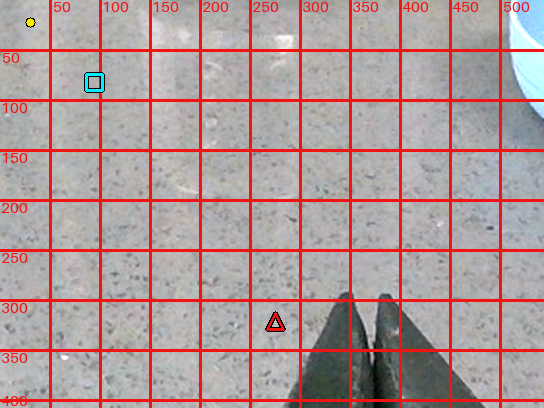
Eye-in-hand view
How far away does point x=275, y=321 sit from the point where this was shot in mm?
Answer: 287 millimetres
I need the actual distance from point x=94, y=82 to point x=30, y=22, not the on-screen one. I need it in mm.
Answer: 89 millimetres
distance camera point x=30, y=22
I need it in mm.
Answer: 473 millimetres
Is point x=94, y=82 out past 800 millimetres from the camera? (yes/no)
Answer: no
